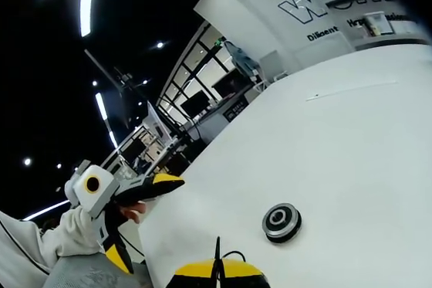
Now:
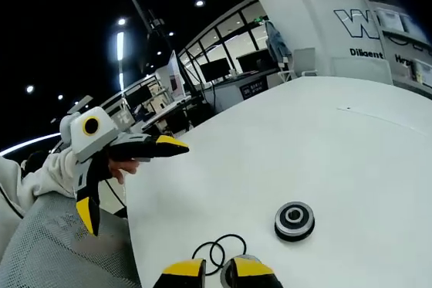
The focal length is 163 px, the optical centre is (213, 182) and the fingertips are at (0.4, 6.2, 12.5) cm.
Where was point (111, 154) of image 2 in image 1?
[119, 202]
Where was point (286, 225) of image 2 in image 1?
[273, 228]
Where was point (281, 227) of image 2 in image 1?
[268, 231]
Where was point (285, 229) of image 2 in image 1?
[272, 232]
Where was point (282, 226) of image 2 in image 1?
[269, 230]
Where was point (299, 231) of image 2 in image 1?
[284, 231]
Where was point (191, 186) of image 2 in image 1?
[194, 216]
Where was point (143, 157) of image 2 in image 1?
[147, 198]
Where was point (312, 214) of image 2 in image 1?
[294, 211]
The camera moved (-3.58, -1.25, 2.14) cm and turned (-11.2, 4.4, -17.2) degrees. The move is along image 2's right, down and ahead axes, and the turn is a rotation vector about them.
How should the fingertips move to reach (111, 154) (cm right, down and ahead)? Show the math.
Match in image 1: (119, 202)
Lens distortion: too large to triangulate
Depth by eye: about 22.2 cm
Right of the camera: about -16.4 cm
Down from the camera: about -4.5 cm
From the fingertips = (right, down, depth) - fingertips = (-16.4, -4.5, 22.2) - (0.4, 6.2, 12.5) = (-16.8, -10.7, 9.7) cm
If I closed now, would that point be between the fingertips? no
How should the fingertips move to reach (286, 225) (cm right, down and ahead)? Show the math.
Match in image 1: (273, 228)
Lens distortion: too large to triangulate
Depth by eye: about 14.6 cm
Right of the camera: about 7.2 cm
Down from the camera: about 4.2 cm
From the fingertips = (right, down, depth) - fingertips = (7.2, 4.2, 14.6) - (0.4, 6.2, 12.5) = (6.8, -2.0, 2.1) cm
If I closed now, would that point be between the fingertips? no
